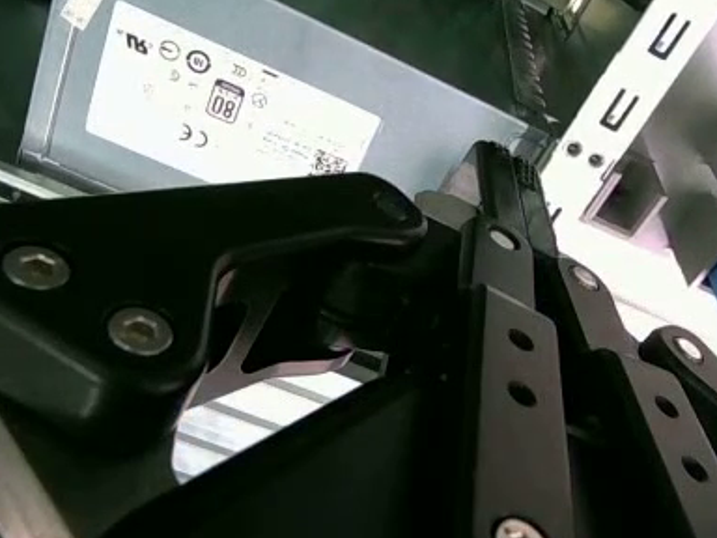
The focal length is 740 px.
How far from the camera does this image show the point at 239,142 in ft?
0.723

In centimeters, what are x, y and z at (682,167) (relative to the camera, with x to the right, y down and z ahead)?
(16.8, -5.3, 36.6)

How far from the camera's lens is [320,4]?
8.15 inches

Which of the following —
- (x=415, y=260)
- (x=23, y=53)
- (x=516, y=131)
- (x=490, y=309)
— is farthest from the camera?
(x=23, y=53)

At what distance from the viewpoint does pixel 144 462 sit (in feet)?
0.252

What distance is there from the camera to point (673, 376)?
0.100 meters

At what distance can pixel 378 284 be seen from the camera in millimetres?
113

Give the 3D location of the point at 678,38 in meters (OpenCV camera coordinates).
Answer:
(0.078, -0.056, 0.171)

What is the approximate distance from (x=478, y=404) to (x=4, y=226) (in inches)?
2.09

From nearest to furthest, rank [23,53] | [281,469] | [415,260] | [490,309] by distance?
[281,469] → [490,309] → [415,260] → [23,53]

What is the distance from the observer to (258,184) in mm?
107

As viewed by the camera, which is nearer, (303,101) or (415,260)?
(415,260)

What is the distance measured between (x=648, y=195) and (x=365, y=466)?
30.3 cm

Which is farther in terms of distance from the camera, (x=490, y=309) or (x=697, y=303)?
(x=697, y=303)

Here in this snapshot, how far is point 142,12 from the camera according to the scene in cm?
20.2

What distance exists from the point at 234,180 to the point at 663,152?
23.9cm

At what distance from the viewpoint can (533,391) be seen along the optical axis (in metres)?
0.084

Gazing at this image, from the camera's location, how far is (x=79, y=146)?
22.8 cm

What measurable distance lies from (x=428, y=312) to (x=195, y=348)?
4.4 cm

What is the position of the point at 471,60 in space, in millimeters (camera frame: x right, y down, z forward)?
(36, -66, 228)

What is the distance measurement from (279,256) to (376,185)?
0.091 feet

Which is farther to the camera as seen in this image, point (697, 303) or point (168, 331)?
point (697, 303)

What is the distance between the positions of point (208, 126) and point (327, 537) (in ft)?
0.555
